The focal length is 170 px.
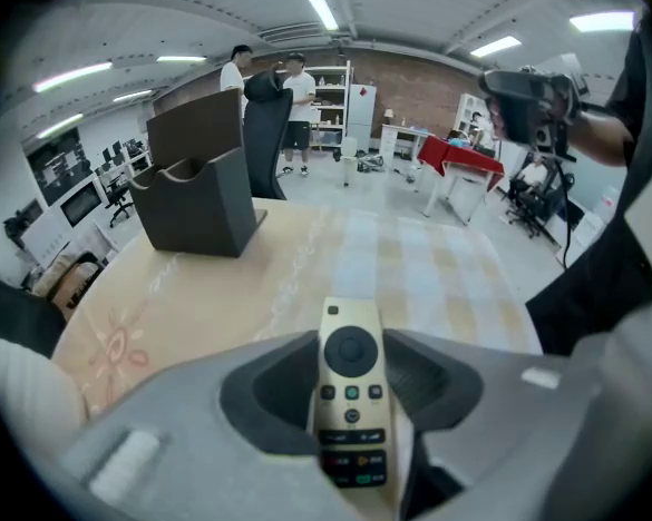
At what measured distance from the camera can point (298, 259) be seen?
180mm

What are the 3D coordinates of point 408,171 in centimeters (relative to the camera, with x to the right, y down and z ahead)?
(154.8, -169.7, 271.0)

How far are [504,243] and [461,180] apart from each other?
195.4cm

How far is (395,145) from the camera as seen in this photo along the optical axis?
310.2cm

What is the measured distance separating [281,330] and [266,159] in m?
0.839

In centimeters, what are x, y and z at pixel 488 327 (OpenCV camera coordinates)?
(15.5, 7.0, 11.4)

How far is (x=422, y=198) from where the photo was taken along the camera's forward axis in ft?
6.472

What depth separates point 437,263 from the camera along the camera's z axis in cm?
17.2

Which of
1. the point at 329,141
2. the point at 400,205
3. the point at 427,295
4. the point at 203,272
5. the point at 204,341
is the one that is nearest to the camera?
the point at 204,341

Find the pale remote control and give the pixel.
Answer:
(350, 389)

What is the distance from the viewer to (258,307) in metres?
0.144

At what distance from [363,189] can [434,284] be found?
219.6cm

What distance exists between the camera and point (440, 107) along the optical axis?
8.201 feet

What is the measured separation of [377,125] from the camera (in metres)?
3.241

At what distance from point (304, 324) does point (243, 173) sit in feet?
0.555

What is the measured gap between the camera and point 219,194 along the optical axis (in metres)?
0.137

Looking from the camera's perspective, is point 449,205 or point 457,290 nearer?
point 457,290

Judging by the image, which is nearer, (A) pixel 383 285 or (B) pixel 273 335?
(B) pixel 273 335
